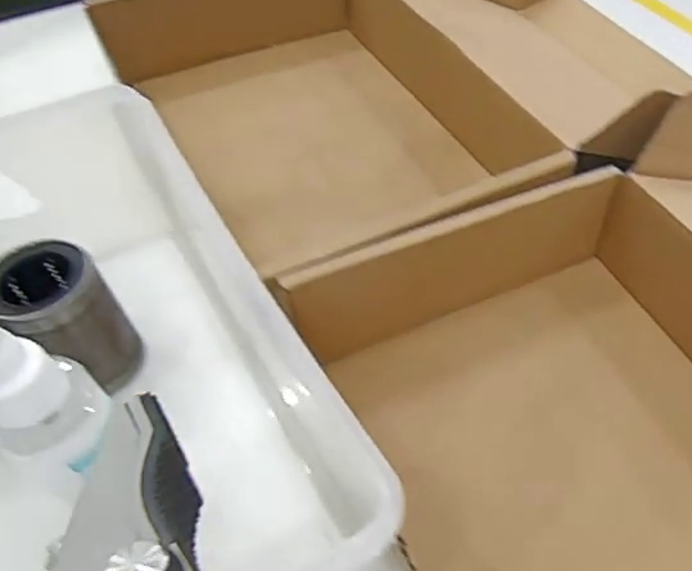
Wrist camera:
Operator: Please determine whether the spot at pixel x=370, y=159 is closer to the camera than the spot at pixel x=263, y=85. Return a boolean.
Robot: True
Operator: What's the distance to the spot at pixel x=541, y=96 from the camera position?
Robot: I'd estimate 430 millimeters.
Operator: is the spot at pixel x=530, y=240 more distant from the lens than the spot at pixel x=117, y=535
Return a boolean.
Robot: True
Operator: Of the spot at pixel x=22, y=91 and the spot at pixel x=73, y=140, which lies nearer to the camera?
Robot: The spot at pixel x=73, y=140 is the nearer one.
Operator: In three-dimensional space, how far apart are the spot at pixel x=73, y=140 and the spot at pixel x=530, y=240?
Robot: I'd say 262 millimeters.
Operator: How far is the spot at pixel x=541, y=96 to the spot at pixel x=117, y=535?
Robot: Roughly 410 millimeters in a straight line.
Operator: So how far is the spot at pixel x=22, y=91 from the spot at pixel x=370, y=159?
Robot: About 299 millimeters.
